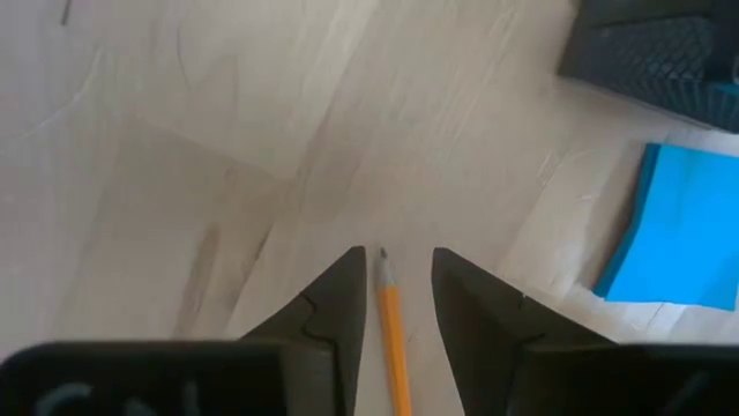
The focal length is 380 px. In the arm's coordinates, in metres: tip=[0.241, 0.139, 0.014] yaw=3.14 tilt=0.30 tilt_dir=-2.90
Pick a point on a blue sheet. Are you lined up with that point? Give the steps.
Blue sheet: pixel (673, 265)
Spot straight below the gripper: (374, 238)
Error right in the image ≈ 0.148 m
Error up in the image ≈ -0.027 m
Image right, in the arm's axes = (cos(yaw), sin(yaw)) = (cos(3.14), sin(3.14)) = (-1.000, 0.002)
Image up, in the arm's axes = (-sin(yaw), cos(yaw)) = (-0.002, -1.000)
Move = error right * image right + error up * image up = 0.148 * (-1.000, 0.002) + (-0.027) * (-0.002, -1.000) = (-0.148, 0.027) m
Target = tip + move = (0.241, 0.139) + (-0.148, 0.027) = (0.093, 0.166) m
Distance to move = sqrt((-0.148)^2 + 0.027^2) = 0.150 m
Lined up (within 0.02 m)? 0.150 >= 0.02, so no
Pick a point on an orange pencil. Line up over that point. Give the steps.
Orange pencil: pixel (388, 296)
Spot straight below the gripper: (374, 238)
Error right in the image ≈ 0.006 m
Error up in the image ≈ -0.024 m
Image right, in the arm's axes = (cos(yaw), sin(yaw)) = (cos(3.14), sin(3.14)) = (-1.000, 0.002)
Image up, in the arm's axes = (-sin(yaw), cos(yaw)) = (-0.002, -1.000)
Move = error right * image right + error up * image up = 0.006 * (-1.000, 0.002) + (-0.024) * (-0.002, -1.000) = (-0.006, 0.024) m
Target = tip + move = (0.241, 0.139) + (-0.006, 0.024) = (0.235, 0.163) m
Distance to move = sqrt((-0.006)^2 + 0.024^2) = 0.025 m
Already lined up (within 0.02 m)? 0.025 >= 0.02, so no
